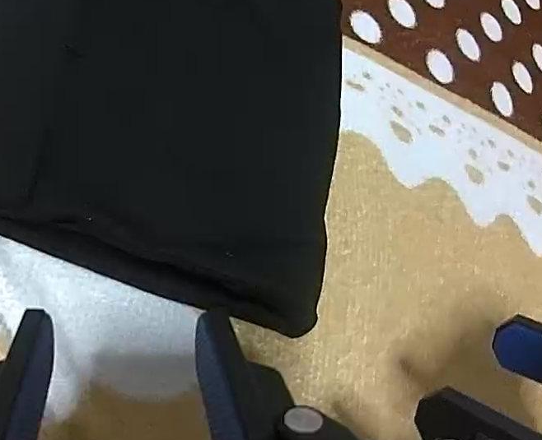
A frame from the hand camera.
Between the spot at pixel [239, 224] and the spot at pixel [450, 428], which is nearer the lens?
a: the spot at pixel [239, 224]
b: the spot at pixel [450, 428]

b: the spot at pixel [450, 428]

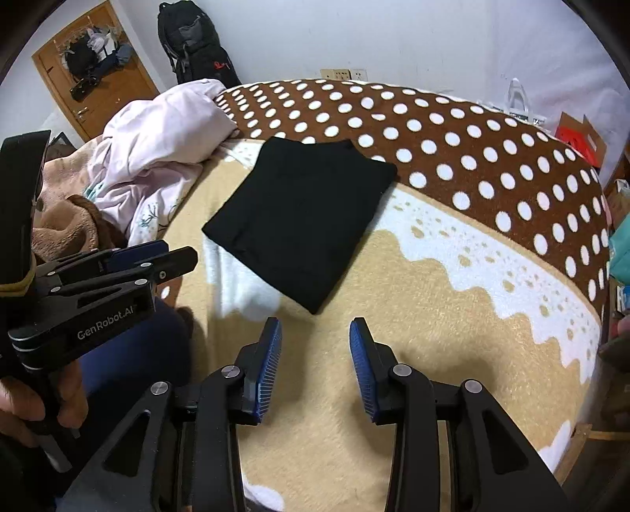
Between the spot at pixel [269, 371] and the spot at pixel [207, 396], which is nearer the lens?
a: the spot at pixel [269, 371]
b: the spot at pixel [207, 396]

b: the spot at pixel [207, 396]

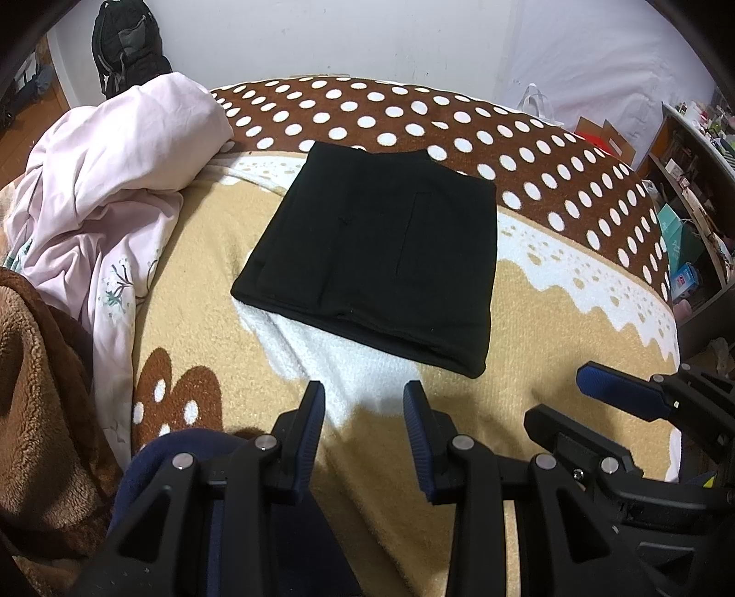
Between the spot at pixel [259, 315] and the spot at pixel [341, 556], which is nearer the lens?
a: the spot at pixel [341, 556]
b: the spot at pixel [259, 315]

a: the spot at pixel [341, 556]

